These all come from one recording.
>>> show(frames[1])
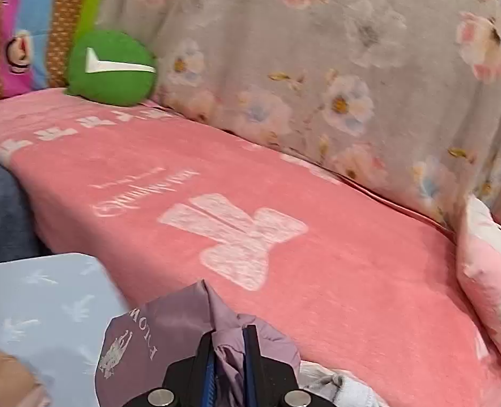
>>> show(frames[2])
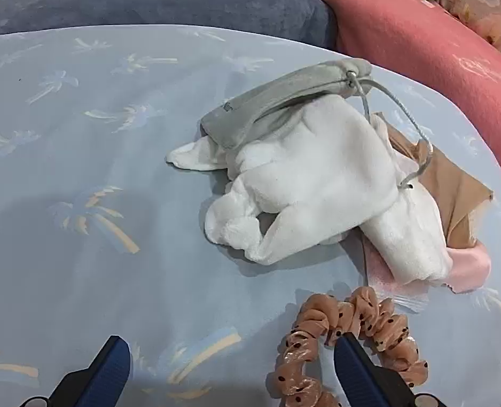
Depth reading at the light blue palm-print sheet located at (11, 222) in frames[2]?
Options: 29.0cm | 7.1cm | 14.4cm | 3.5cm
14.4cm
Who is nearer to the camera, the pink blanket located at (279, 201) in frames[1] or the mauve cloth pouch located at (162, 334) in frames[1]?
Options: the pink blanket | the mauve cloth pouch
the mauve cloth pouch
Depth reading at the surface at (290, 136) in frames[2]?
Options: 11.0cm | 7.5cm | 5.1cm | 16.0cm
16.0cm
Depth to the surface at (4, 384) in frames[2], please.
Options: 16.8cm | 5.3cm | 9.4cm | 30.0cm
9.4cm
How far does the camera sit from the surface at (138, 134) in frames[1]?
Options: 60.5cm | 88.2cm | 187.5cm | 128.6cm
88.2cm
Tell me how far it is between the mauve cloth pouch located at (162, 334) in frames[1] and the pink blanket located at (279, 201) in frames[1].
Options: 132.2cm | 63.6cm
63.6cm
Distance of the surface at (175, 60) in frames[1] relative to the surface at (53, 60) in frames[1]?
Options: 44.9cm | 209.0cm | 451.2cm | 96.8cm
44.9cm
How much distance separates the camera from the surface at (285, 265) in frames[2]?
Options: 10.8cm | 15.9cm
15.9cm
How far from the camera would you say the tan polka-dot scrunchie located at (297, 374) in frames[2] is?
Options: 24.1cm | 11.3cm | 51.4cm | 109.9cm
11.3cm
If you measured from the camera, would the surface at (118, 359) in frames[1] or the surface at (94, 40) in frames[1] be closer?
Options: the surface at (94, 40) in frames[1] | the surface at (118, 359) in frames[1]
the surface at (118, 359) in frames[1]
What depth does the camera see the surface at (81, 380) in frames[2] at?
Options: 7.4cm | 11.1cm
7.4cm
